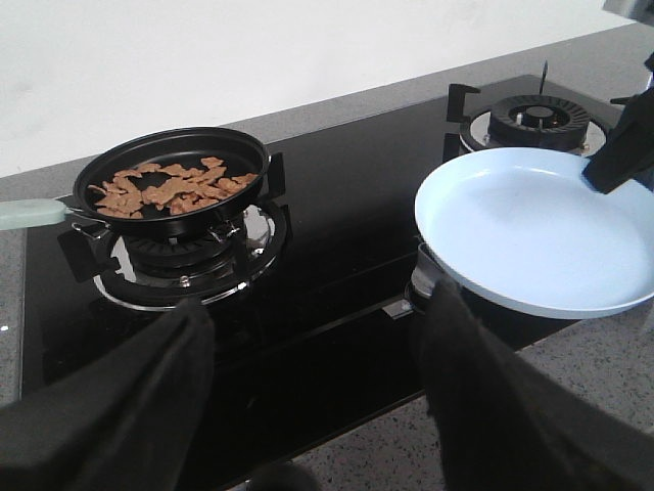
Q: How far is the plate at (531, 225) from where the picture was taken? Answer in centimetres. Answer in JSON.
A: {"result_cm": 40}
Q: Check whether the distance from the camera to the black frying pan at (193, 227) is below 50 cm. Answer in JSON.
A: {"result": true}
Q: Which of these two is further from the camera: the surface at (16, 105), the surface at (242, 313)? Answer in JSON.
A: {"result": "surface at (16, 105)"}
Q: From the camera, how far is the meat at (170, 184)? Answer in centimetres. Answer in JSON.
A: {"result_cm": 45}
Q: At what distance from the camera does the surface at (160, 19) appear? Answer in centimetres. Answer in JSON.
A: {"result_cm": 63}
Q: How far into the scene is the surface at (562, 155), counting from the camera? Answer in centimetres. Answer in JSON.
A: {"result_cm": 43}
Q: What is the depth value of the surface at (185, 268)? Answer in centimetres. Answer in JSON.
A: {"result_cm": 44}
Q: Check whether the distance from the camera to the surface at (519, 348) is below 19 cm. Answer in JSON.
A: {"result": false}
